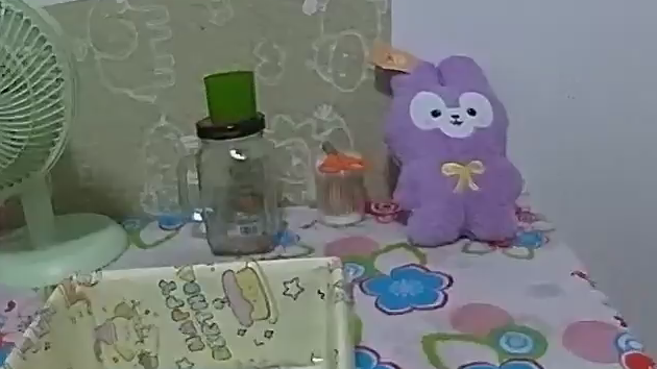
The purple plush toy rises 152 millimetres from the table.
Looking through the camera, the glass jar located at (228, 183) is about 647 millimetres away.
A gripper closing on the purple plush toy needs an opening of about 119 millimetres.
